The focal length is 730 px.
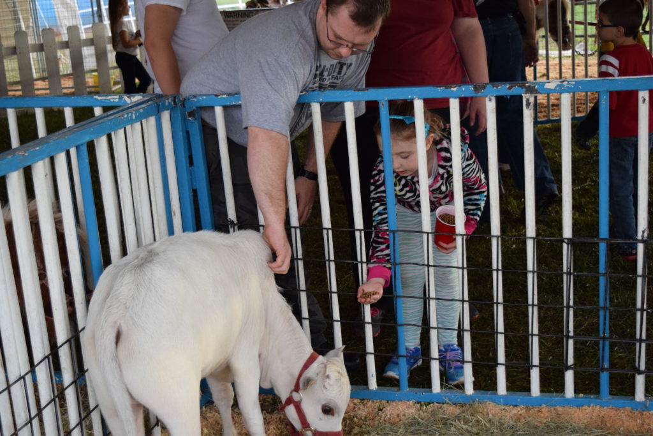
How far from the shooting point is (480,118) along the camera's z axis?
4527 millimetres

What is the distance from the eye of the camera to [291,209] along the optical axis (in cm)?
335

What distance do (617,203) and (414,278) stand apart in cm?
203

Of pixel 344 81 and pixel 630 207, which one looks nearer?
pixel 344 81

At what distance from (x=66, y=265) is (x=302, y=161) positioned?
4834mm

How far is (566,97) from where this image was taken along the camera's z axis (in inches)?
113

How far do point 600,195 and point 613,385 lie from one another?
3.95 ft

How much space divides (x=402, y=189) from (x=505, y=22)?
3.09m

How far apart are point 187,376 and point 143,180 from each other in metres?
1.00

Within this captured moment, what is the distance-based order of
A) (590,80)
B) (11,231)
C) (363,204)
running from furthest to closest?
(363,204)
(11,231)
(590,80)

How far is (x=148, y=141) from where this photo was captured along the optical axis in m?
3.11

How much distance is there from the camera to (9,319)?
2320 mm

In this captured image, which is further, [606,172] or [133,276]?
[606,172]

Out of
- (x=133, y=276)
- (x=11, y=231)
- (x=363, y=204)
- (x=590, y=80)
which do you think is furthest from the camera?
(x=363, y=204)

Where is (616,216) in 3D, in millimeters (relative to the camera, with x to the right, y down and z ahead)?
(1996, -13, 5000)

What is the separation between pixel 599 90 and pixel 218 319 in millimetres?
1714

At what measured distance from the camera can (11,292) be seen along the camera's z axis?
91.0 inches

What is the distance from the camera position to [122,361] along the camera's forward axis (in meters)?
2.32

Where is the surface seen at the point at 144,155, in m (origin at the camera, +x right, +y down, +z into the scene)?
(-0.81, -0.28, 3.23)

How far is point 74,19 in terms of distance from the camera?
56.9 feet

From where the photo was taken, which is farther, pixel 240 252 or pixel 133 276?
pixel 240 252

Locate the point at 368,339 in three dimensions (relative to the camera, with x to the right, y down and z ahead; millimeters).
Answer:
(201, 573, 3436)

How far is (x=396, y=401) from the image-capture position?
355cm
